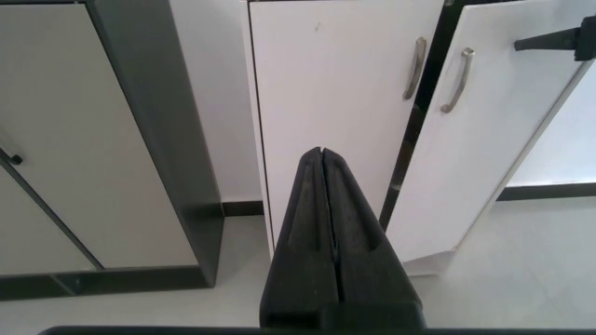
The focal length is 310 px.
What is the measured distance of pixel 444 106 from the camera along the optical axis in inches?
18.65

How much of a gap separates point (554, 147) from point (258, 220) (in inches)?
39.27

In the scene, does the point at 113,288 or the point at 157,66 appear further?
the point at 113,288

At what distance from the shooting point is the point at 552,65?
1.457 ft

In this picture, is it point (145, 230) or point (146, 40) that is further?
point (145, 230)

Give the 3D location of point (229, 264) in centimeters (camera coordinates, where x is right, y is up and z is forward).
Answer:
(-20.2, -28.5, 94.5)

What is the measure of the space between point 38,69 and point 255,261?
2.362ft

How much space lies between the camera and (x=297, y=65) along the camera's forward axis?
41.3cm

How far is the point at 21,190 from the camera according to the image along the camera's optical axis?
564 mm

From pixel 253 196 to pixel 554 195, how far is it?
3.517 feet

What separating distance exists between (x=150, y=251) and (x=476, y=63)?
0.747 metres

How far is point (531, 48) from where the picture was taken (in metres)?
0.395

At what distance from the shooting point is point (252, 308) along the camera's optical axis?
852 millimetres

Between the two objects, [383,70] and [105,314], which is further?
[105,314]

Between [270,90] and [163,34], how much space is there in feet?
0.917

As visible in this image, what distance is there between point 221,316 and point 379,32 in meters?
0.793

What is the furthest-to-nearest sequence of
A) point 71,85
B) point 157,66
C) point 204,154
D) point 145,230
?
point 204,154
point 145,230
point 157,66
point 71,85

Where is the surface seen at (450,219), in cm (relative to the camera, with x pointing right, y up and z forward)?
(35.9, -10.9, 70.9)

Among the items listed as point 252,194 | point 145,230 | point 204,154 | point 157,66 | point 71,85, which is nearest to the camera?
point 71,85

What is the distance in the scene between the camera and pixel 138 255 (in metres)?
0.732

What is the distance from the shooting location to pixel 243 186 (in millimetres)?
994

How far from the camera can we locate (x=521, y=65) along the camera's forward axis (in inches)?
17.32

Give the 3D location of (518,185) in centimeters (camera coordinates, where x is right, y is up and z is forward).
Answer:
(81.0, -4.9, 110.7)
